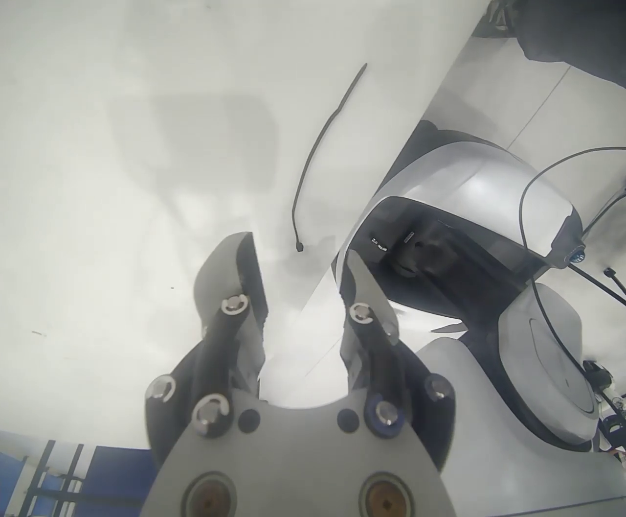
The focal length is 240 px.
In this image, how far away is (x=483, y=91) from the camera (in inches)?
26.12

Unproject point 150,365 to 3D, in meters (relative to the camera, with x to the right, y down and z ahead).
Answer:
(-0.159, 0.111, 0.234)

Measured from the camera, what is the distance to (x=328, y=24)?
8.2cm

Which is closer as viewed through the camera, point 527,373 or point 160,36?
point 160,36

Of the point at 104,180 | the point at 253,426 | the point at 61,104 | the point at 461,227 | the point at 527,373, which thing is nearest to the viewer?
the point at 253,426

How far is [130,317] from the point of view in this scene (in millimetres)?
182

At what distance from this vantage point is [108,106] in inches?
3.63

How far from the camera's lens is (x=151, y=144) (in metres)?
0.104

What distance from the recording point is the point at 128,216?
126 millimetres

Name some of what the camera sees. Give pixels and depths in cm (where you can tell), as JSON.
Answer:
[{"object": "black zip tie", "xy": [313, 151]}, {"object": "white table", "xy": [98, 147], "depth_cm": 10.2}]

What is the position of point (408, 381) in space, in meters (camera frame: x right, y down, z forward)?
(0.033, 0.039, 0.073)

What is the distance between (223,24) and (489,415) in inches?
14.82

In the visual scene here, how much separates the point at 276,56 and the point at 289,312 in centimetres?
16.2

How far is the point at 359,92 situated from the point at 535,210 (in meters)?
0.697

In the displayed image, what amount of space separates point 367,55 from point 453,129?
0.849 metres

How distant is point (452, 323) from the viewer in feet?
2.677

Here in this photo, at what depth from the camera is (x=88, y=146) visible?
10.1 centimetres

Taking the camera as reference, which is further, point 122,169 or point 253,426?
point 122,169
